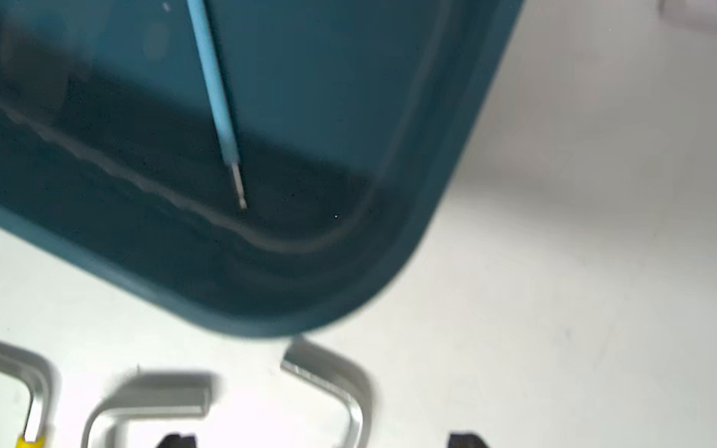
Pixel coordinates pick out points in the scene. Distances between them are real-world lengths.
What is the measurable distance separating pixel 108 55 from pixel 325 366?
148mm

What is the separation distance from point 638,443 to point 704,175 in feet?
0.32

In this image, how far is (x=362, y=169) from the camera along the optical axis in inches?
7.86

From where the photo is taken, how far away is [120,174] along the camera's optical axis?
19.8 centimetres

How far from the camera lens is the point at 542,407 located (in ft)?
0.69

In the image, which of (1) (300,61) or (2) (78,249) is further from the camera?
(1) (300,61)

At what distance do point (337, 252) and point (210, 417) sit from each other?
0.08 m

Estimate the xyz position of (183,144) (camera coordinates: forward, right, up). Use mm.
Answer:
(199, -71, 30)

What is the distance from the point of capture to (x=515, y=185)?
20.4 cm

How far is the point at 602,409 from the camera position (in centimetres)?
21.0

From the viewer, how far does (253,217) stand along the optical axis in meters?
0.20

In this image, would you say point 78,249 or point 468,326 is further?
point 468,326

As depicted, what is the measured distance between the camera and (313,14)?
0.20m

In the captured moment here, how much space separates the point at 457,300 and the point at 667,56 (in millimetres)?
117

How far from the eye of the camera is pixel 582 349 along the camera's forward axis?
0.685 feet

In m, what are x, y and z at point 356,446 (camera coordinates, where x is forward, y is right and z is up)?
(0.208, -0.002, -0.079)

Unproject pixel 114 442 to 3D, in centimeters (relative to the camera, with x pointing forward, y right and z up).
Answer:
(21.0, -10.1, -8.3)

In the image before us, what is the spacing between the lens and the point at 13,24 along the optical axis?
19.6 centimetres

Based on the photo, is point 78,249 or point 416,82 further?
point 416,82

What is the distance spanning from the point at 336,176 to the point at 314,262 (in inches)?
1.26

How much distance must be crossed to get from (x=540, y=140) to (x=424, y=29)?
0.196 ft
